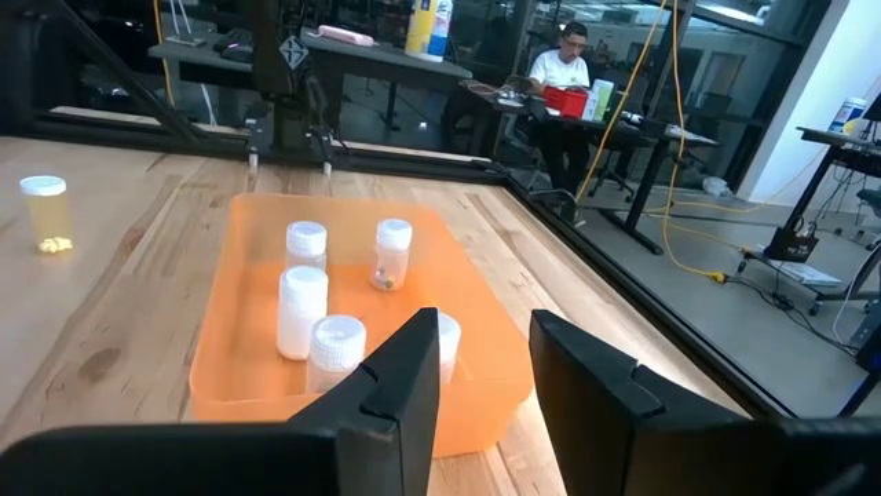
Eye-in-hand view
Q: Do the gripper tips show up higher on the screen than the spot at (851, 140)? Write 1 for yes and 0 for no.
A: 0.
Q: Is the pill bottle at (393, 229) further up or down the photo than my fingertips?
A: The pill bottle at (393, 229) is further up in the photo.
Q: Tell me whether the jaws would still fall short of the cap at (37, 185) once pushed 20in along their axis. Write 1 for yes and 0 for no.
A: 0
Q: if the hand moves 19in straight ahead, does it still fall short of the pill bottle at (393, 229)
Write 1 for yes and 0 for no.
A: 0
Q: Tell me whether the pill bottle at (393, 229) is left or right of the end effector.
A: Left, I think.
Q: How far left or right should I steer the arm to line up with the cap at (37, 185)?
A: Should be 13.2in left.
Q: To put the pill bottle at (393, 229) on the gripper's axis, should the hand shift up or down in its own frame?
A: You'd move down.
